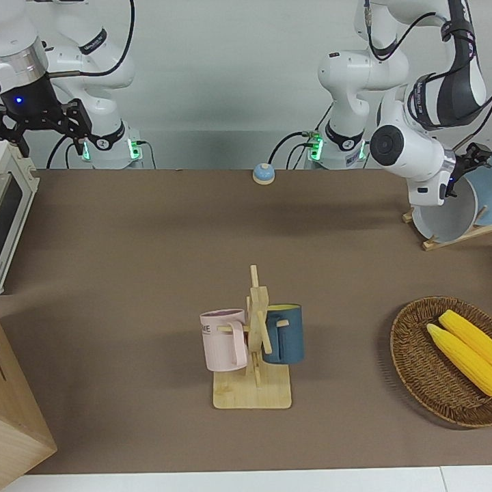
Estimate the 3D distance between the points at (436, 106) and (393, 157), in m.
0.109
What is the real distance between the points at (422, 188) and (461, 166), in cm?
10.2
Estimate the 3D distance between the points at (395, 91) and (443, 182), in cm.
20.3
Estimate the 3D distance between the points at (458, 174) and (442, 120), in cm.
17.9
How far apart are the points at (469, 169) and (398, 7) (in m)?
0.364
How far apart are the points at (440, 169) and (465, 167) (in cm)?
13.2
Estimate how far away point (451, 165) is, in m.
0.828
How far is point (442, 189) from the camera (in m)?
0.835
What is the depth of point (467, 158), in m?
0.888
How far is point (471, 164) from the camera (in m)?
0.912
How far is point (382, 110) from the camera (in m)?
0.811
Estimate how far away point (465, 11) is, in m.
0.731
